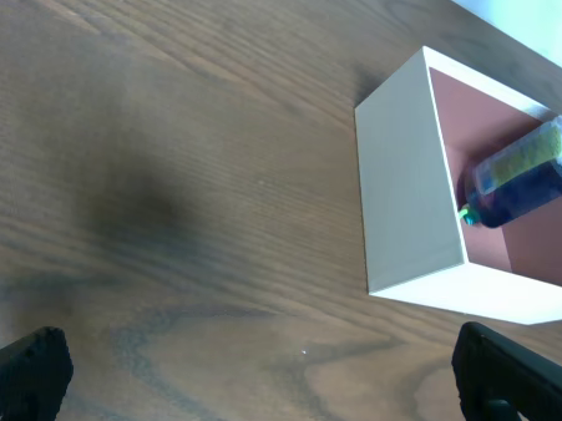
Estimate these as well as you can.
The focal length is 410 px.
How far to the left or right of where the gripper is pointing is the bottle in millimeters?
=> right: 260
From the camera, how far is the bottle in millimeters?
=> 350
